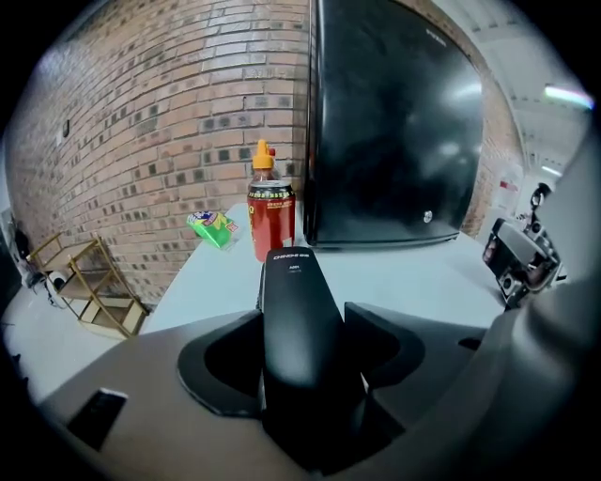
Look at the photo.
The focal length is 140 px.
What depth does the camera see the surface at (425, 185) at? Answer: Approximately 185mm.
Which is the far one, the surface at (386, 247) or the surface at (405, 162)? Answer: The surface at (386, 247).
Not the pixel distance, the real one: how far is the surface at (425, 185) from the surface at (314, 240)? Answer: Approximately 212mm.
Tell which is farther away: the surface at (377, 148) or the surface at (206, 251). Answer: The surface at (206, 251).
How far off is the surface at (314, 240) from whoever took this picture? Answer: Approximately 222mm.
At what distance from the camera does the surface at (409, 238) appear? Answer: Approximately 234mm.
